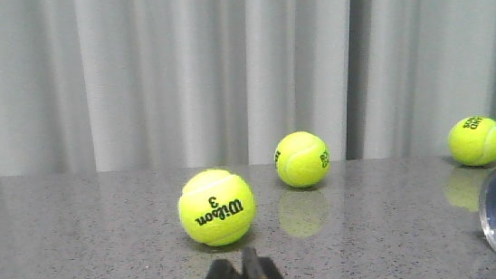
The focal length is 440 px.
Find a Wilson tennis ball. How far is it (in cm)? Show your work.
Pixel: (477, 139)
Opposite edges: (476, 116), (476, 165)
Size in pixels = 165 - 116 = 49 px
True size ≈ 6.4 cm
Depth = focal length · true size / size in pixels = 440 · 6.4 / 49 = 57.5 cm
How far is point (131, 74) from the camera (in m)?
0.647
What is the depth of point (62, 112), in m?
0.660
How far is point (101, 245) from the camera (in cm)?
41.4
